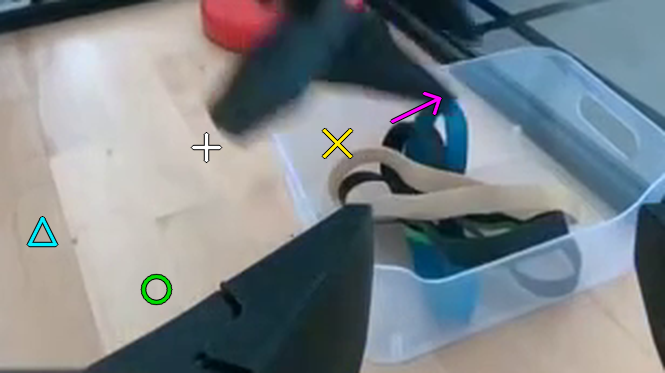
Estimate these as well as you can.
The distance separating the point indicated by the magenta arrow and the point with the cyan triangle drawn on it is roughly 26.4 cm.
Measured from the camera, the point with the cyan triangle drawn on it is 45.2 cm away.
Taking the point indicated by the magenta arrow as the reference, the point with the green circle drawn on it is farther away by 8.0 cm.
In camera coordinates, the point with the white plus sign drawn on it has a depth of 50.5 cm.
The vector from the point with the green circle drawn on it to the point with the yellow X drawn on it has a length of 15.0 cm.
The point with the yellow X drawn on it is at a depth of 48.1 cm.
